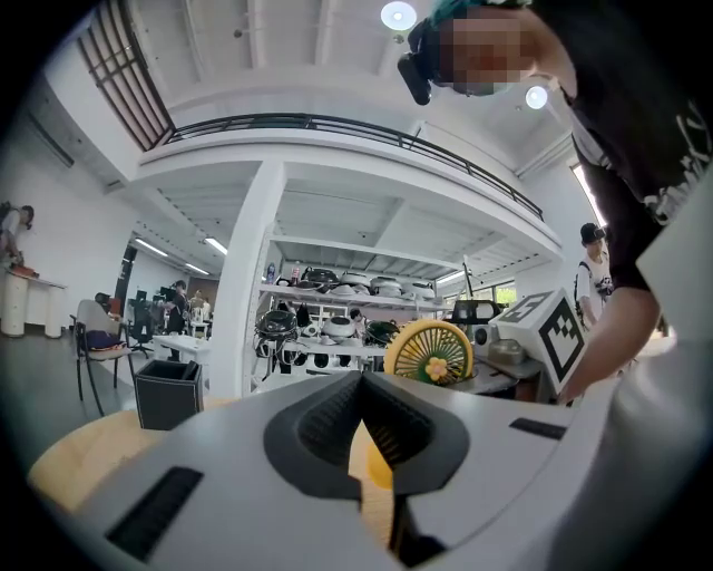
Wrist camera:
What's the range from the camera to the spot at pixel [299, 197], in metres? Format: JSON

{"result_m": 2.218}

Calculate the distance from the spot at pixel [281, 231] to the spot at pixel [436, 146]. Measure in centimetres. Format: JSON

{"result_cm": 317.6}

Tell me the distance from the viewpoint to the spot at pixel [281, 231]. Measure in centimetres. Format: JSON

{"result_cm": 309.7}

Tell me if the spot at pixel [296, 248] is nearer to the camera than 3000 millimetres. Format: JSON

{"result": true}

